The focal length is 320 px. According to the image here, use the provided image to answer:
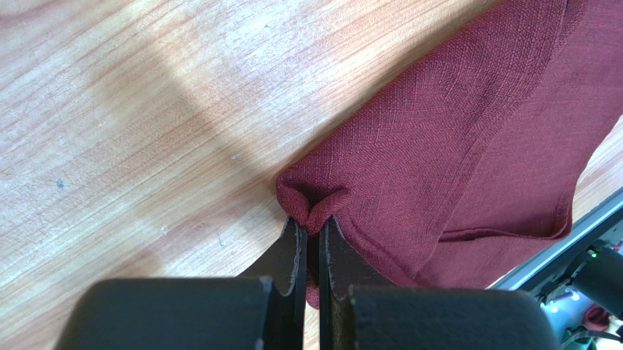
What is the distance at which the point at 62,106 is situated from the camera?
3.61 inches

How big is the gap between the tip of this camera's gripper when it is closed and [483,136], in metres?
0.104

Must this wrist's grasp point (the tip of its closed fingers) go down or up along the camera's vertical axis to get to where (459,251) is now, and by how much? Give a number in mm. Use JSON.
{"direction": "down", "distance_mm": 35}

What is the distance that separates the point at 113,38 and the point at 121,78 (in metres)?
0.011

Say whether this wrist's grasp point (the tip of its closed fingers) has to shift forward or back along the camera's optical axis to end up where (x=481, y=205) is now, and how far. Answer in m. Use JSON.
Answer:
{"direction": "forward", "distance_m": 0.073}

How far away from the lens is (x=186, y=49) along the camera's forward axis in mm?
98

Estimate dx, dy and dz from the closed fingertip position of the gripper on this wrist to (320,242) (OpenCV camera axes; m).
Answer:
(0.002, 0.002, -0.046)

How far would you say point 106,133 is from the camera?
10.0 cm

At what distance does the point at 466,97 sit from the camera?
0.504ft

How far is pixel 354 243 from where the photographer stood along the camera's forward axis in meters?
0.173

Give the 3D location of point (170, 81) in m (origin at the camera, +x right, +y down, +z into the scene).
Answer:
(-0.047, -0.031, 0.101)

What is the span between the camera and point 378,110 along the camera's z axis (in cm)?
13.7

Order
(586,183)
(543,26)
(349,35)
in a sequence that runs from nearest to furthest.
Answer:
(349,35) → (543,26) → (586,183)

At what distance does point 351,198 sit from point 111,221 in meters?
0.101

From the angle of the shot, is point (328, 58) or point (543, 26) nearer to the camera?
point (328, 58)

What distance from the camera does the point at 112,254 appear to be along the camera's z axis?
122 mm

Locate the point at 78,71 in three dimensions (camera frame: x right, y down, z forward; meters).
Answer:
(-0.068, -0.031, 0.089)

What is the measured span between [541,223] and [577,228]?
121 millimetres

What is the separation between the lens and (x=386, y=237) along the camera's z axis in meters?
0.187

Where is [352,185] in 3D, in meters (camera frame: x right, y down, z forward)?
(0.017, 0.004, 0.151)

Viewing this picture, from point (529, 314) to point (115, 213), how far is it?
4.96 inches

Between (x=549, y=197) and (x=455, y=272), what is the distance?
0.340 ft

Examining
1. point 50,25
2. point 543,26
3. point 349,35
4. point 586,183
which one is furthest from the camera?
point 586,183

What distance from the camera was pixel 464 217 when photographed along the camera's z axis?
22.0 centimetres

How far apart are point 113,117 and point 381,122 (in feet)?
0.335

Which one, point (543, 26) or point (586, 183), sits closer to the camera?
point (543, 26)

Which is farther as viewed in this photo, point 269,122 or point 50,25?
point 269,122
